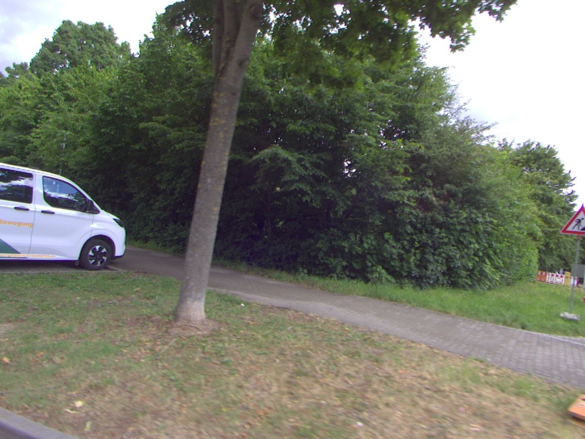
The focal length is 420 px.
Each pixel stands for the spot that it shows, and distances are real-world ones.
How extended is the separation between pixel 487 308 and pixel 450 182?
14.7 feet

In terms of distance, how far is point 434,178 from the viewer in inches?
511

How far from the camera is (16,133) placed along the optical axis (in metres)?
23.4

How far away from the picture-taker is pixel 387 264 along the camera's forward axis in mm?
12233

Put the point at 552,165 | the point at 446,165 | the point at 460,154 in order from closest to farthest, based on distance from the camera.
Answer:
the point at 460,154 < the point at 446,165 < the point at 552,165

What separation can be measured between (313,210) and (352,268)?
84.6 inches

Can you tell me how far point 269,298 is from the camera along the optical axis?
8.56 m

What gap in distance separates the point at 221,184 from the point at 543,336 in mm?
6619

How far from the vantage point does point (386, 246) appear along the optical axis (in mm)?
12025

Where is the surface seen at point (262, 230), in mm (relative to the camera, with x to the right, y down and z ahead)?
(-1165, 423, 16238)

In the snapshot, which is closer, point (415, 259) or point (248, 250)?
point (415, 259)

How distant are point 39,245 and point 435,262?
32.0 ft

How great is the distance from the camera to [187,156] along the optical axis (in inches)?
542

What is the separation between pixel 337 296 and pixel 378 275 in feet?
8.63

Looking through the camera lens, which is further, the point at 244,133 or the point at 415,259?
the point at 244,133

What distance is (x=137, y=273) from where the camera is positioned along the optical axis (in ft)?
31.1

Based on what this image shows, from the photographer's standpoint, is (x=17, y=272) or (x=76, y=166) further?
(x=76, y=166)

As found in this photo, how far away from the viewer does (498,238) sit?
530 inches

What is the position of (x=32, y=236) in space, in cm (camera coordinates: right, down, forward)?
(-494, 32, 808)

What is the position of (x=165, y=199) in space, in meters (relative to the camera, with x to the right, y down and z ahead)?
(-4.76, -0.71, 15.83)

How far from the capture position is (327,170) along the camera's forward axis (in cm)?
1173

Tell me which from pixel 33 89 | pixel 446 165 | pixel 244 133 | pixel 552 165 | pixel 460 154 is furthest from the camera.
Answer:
pixel 552 165

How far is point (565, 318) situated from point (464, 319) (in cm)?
380
